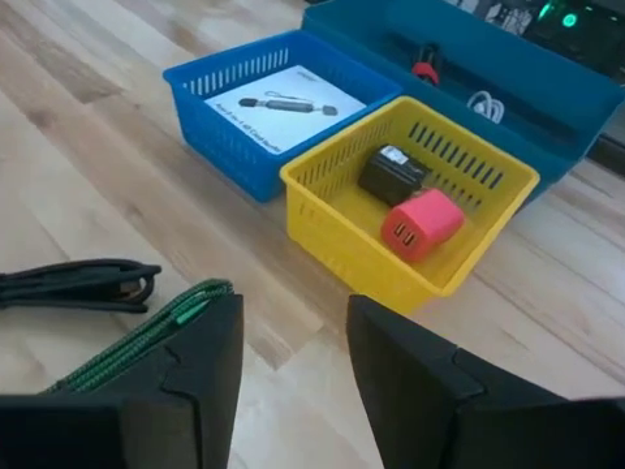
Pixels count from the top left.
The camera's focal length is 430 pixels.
Would the yellow tray @ (487, 181) get closer to the centre if the camera's view shifted left?
No.
If the right half of the photo were blacked out, could you still see the small red charger block @ (425, 220)?
No.
Measured horizontally, which side edge of the photo is a shorter distance from the yellow tray @ (487, 181): left or right?
Right.
